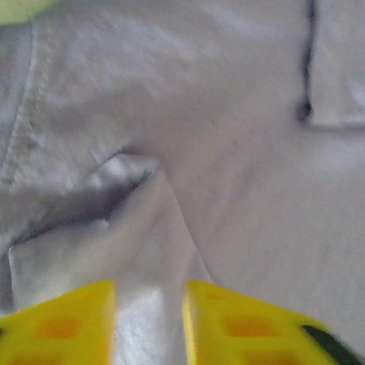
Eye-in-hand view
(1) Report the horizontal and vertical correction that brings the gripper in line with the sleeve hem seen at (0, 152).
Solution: 60 millimeters to the left, 31 millimeters up.
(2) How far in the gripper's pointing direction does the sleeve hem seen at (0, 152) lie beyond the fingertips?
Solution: 45 millimeters.
